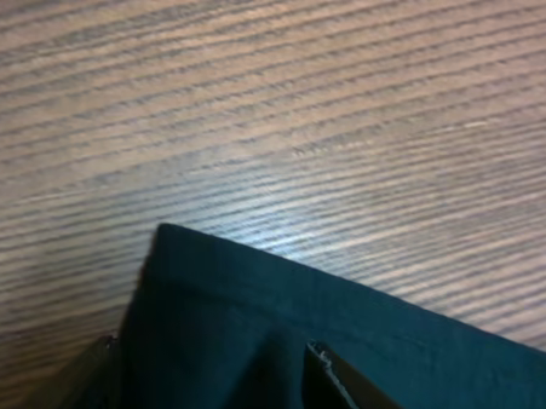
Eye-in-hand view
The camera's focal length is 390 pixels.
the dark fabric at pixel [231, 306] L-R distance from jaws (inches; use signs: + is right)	0.2
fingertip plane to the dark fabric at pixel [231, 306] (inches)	1.0
